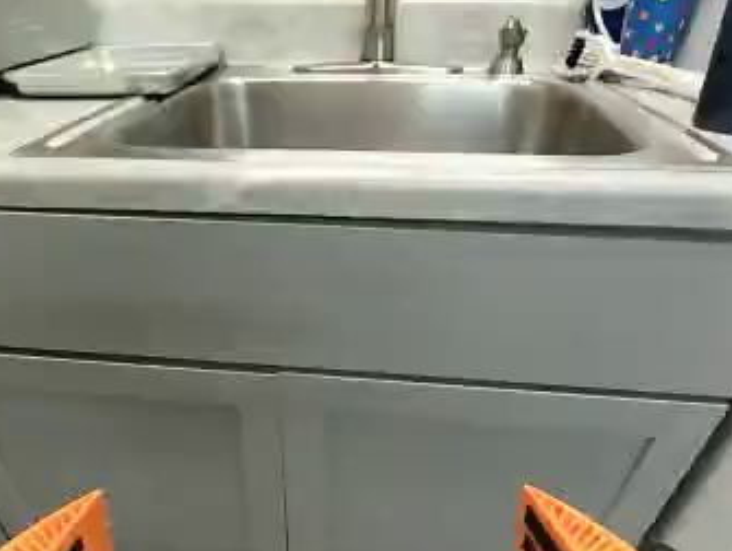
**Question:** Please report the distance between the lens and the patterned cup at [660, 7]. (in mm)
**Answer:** About 789 millimetres from the camera.

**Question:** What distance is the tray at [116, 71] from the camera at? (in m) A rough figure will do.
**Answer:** 0.73 metres from the camera.

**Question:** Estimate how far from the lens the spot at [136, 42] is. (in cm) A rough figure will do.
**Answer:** 96 centimetres from the camera.

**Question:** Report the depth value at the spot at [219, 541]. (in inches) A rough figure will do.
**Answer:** The depth is 27 inches.

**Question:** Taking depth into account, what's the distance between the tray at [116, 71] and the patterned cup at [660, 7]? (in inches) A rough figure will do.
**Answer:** I'd say 28 inches.

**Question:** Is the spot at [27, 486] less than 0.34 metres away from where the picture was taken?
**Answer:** no

